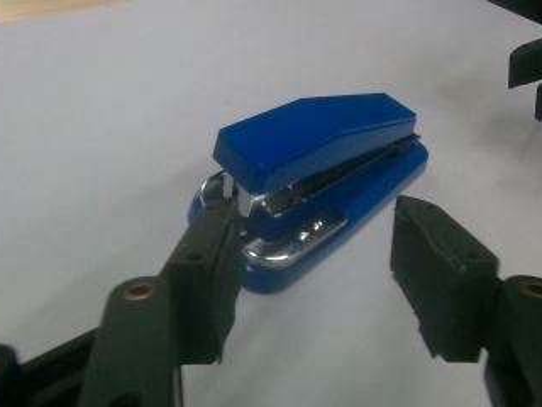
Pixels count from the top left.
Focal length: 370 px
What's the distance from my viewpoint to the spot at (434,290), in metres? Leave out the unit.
0.076
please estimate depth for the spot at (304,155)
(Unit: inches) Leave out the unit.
4.9
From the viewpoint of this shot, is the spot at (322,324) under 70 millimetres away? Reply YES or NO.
NO
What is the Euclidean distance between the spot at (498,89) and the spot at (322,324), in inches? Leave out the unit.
10.4
